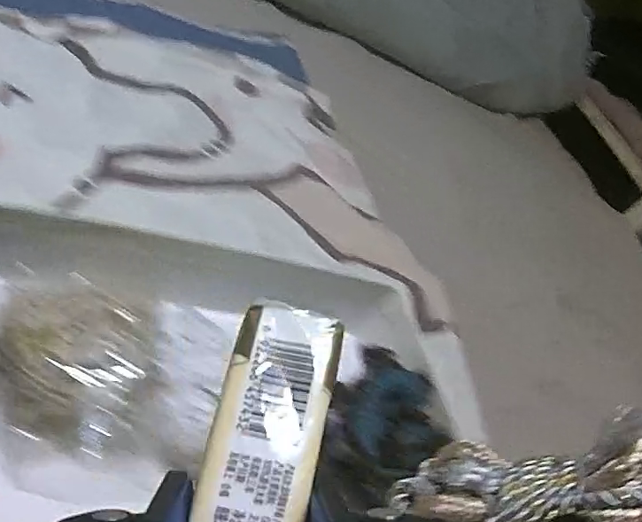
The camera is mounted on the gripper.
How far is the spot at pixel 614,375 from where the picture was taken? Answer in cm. 71.6 cm
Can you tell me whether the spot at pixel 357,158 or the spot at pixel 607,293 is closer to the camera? the spot at pixel 357,158
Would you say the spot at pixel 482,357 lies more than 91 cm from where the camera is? nope
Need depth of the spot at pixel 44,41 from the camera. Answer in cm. 45.9 cm
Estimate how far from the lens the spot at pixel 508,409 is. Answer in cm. 54.4 cm
